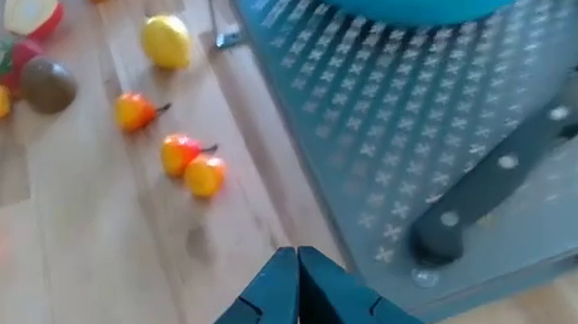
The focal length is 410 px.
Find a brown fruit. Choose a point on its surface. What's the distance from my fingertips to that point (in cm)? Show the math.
Where the fingertips would meet: pixel (302, 259), depth ≈ 10.9 cm
Brown fruit: pixel (48, 85), depth ≈ 36.5 cm
Forward = object depth − fingertip depth = 36.5 − 10.9 = 25.6 cm
Right of the fingertips ≈ -20.2 cm
Down from the fingertips ≈ -11.2 cm
Straight-line distance = √(forward² + right² + down²) = √(25.6² + (-20.2)² + (-11.2)²) = 34.5 cm
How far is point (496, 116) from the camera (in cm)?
19.6
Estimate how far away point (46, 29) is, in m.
0.409
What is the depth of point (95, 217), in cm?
32.6
